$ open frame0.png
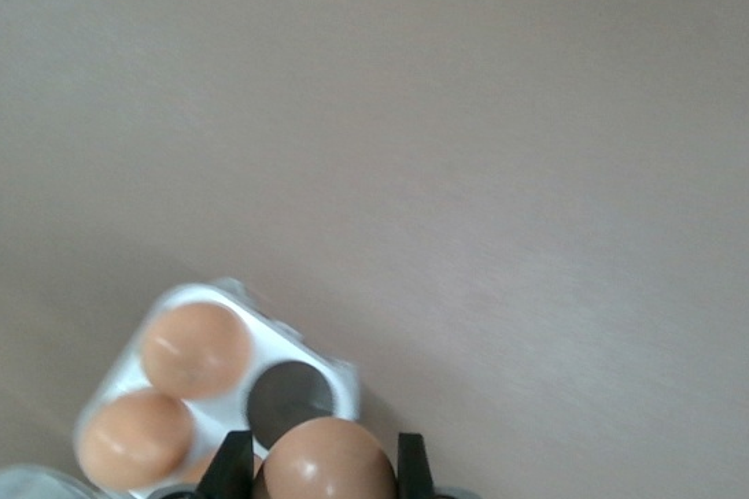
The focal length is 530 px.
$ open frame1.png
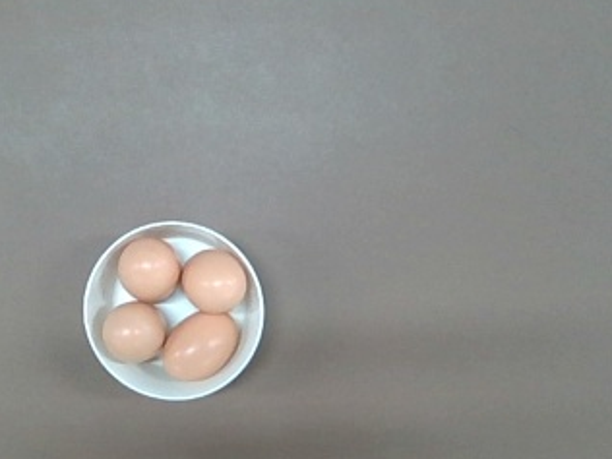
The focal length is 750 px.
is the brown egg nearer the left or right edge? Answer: left
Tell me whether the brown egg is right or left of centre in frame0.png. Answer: left
